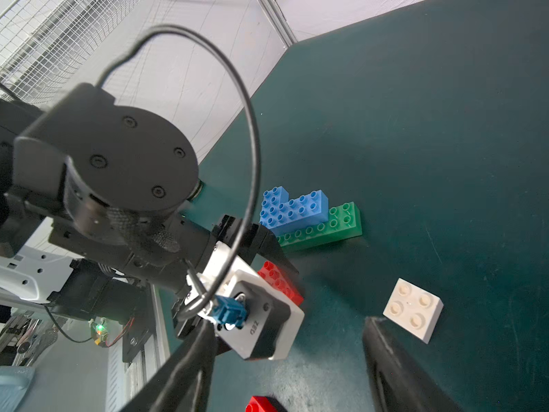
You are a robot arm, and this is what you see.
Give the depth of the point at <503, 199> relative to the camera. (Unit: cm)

20.1 centimetres.

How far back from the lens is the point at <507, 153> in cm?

22.0 centimetres.

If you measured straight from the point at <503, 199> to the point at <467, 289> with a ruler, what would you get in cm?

8.5 centimetres.

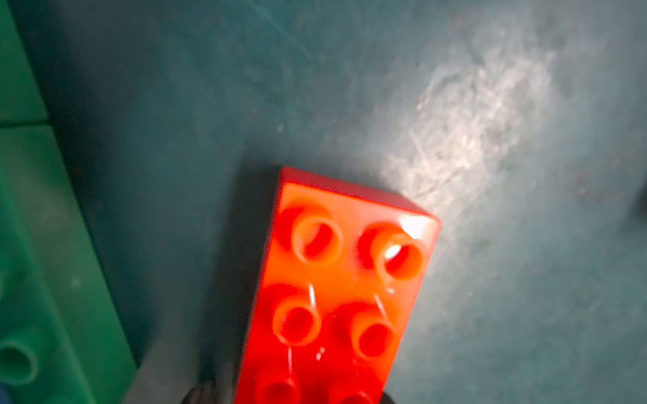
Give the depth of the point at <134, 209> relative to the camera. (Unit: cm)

7.7 centimetres.

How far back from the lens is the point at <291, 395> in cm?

7.4 centimetres.

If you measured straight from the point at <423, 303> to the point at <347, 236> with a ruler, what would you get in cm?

3.7 centimetres.

